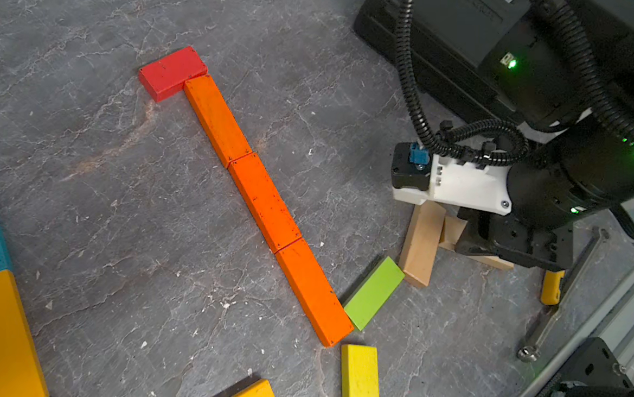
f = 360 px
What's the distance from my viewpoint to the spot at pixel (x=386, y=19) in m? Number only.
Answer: 0.458
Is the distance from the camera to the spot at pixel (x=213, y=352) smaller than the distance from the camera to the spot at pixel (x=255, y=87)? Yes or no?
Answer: yes
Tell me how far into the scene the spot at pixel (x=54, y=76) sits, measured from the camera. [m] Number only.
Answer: 0.300
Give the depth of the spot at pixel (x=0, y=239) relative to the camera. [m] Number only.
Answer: 0.228
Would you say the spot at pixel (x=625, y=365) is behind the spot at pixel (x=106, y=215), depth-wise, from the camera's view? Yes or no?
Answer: yes
